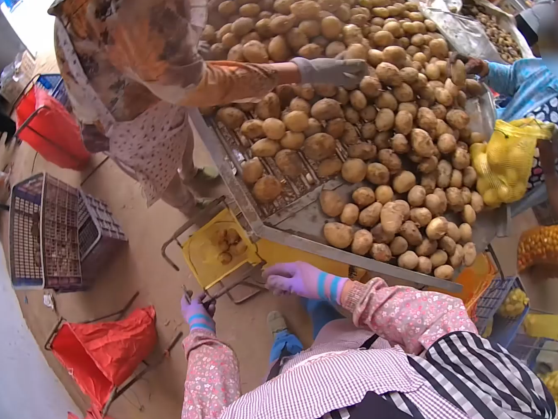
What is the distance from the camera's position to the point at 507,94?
0.510 metres

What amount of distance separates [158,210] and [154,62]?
43.72 inches

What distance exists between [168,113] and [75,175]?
3.894ft

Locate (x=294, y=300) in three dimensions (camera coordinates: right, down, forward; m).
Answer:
(0.077, 0.497, 1.338)

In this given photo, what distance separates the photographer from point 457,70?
1.556ft

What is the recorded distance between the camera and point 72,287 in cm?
87.0

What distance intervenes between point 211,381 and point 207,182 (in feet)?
3.676

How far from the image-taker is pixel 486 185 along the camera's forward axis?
1.809ft

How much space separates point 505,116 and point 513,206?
12.15 inches

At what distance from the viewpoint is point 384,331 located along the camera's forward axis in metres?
0.390

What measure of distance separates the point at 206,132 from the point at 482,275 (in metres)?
0.973

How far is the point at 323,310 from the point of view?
0.976 meters

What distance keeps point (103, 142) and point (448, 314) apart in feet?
2.432

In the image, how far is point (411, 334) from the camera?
0.343 metres

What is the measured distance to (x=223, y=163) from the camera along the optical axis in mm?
549

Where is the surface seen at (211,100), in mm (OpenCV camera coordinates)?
(-126, -197, 427)

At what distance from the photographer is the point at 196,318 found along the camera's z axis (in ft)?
1.704

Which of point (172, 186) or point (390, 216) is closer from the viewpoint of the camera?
point (390, 216)

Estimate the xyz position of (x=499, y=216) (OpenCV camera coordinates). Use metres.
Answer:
(0.690, 0.023, 0.582)
